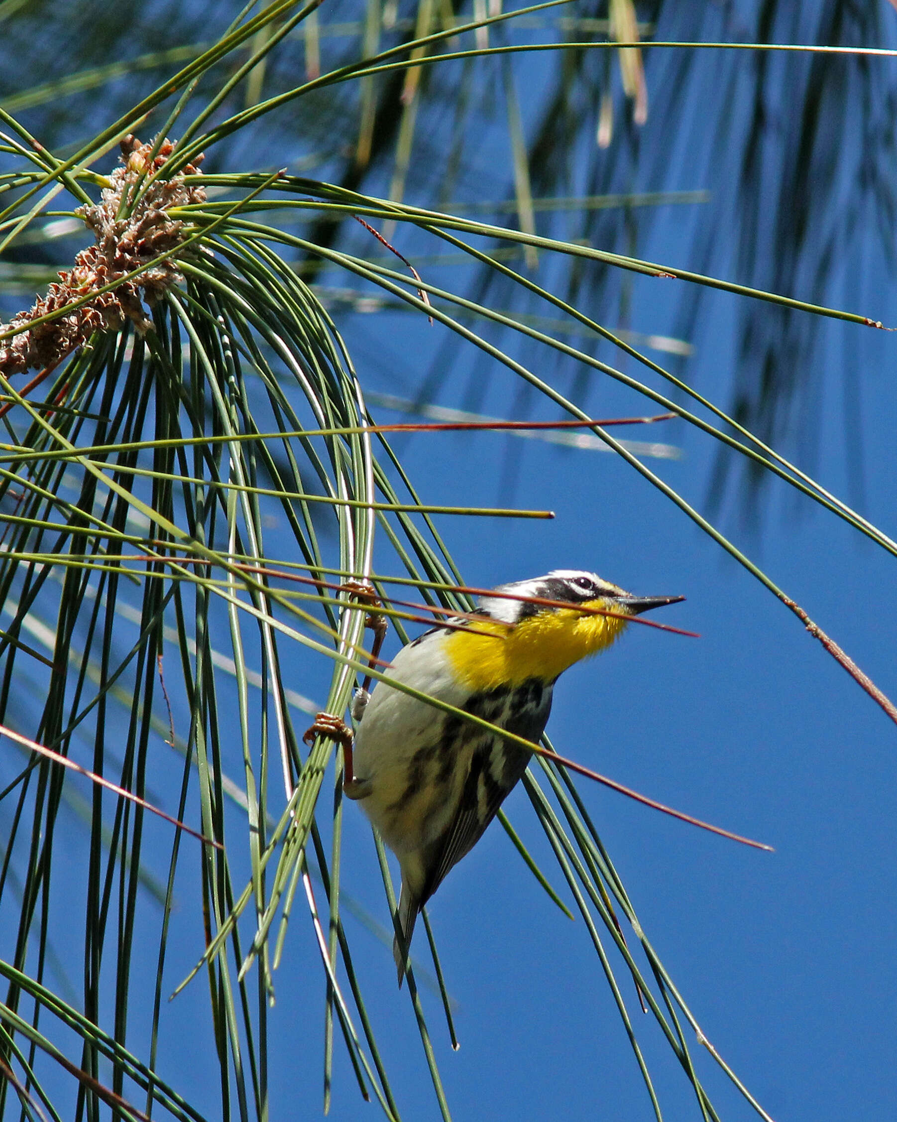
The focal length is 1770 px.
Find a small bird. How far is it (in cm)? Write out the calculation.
Location: (454, 754)
Opposite edges: (393, 952), (579, 572)
Span in the image = sqrt((579 - 393)**2 + (952 - 572)**2) = 423 px
Actual span ~ 10.3 cm
Depth = focal length * actual span / span in the image = 1770 * 10.3 / 423 = 43.1 cm
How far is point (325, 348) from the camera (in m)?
0.319
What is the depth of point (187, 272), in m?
0.330
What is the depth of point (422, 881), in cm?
45.5
